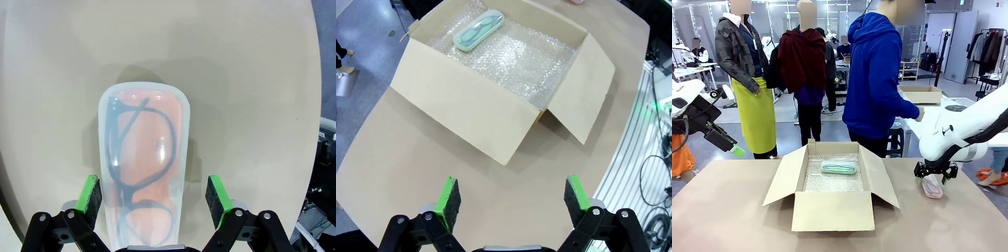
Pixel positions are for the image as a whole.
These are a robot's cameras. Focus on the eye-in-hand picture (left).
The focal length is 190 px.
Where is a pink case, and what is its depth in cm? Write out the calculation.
Position in the image: (142, 168)
Endpoints: (100, 165), (185, 165)
Size in the image = 185 - 100 = 85 px
Physical size ≈ 6.4 cm
Distance from the camera = focal length × physical size / size in the image = 190 × 6.4 / 85 = 14.3 cm
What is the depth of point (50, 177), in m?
0.152
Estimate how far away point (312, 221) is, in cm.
132.6
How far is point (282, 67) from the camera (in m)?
0.145
